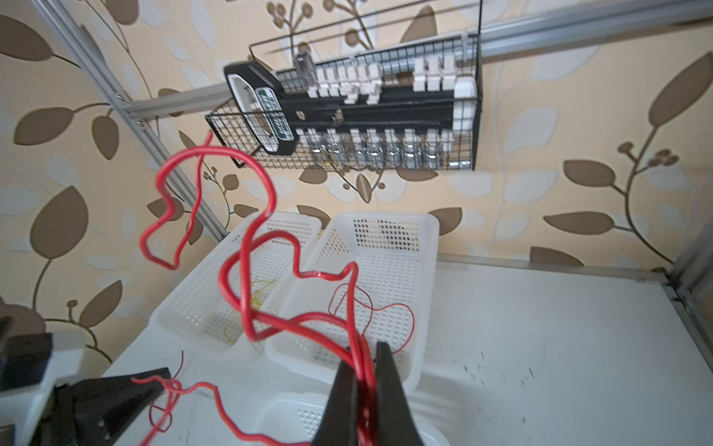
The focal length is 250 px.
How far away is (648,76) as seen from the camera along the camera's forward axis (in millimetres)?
320

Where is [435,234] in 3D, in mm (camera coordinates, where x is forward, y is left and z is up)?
(512, -144, -35)

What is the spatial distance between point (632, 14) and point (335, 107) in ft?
1.14

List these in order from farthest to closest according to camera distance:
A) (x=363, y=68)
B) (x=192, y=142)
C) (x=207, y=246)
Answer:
1. (x=207, y=246)
2. (x=192, y=142)
3. (x=363, y=68)

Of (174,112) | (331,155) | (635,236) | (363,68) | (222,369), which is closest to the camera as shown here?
(363,68)

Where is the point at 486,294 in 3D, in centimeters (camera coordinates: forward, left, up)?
(50.6, -24.5, -14.7)

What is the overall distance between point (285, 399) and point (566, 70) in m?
0.58

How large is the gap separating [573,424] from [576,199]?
32.6cm

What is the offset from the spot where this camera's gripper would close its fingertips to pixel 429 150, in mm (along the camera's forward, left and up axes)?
(199, -76, 123)

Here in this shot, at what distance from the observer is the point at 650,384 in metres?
0.35

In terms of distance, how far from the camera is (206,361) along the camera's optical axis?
540 mm

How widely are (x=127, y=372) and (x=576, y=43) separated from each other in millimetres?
1006

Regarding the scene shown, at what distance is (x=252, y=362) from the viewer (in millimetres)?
514

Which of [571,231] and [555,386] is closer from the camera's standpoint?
[555,386]

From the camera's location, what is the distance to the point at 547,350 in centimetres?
41.3

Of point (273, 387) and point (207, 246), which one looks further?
point (207, 246)

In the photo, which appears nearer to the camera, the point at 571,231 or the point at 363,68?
the point at 363,68

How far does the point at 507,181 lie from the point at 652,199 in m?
0.21

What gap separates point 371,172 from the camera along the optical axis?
54.7 centimetres

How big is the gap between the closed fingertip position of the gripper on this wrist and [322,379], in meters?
0.32

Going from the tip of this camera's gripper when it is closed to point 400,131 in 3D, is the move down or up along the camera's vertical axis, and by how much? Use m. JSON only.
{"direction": "up", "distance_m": 0.144}

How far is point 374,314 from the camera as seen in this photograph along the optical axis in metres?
0.52

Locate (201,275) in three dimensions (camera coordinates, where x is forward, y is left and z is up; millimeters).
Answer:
(609, 401, -136)

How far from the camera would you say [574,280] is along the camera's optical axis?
48.6 cm

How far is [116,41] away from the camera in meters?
0.55

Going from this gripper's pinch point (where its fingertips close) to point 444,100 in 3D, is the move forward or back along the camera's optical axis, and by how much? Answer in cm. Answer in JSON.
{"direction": "forward", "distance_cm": 15.1}

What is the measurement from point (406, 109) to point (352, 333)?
0.757 ft
